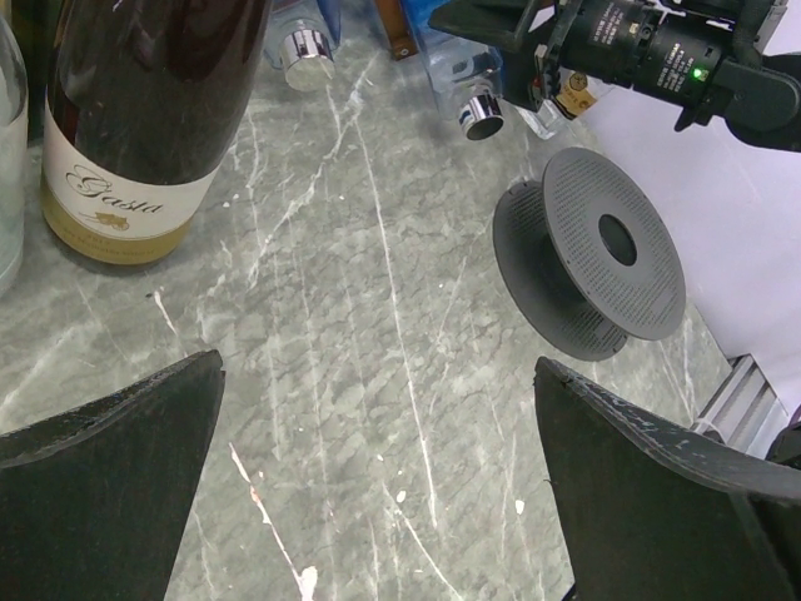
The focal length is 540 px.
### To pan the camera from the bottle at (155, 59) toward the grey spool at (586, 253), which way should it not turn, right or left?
left

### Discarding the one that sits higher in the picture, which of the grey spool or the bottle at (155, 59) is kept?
the grey spool

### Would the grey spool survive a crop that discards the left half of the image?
yes

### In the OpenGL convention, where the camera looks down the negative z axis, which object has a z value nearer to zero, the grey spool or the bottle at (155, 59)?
the bottle

